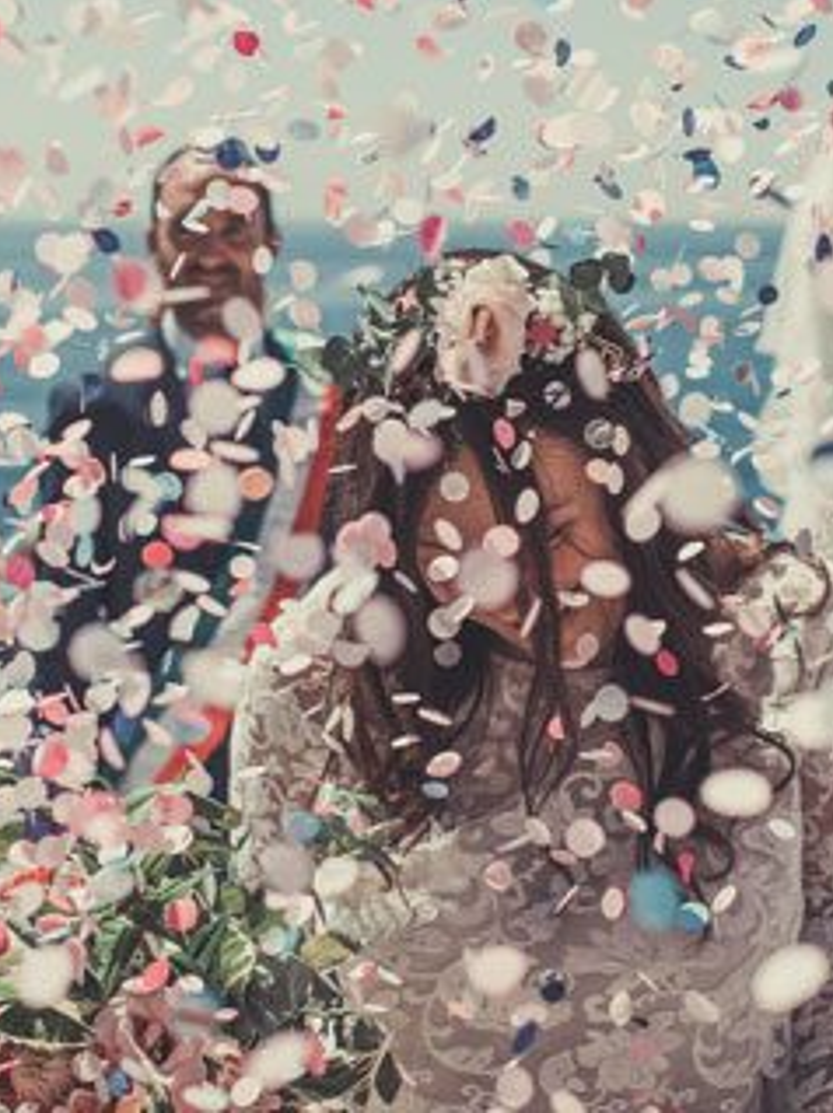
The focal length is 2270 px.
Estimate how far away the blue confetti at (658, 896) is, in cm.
220.8
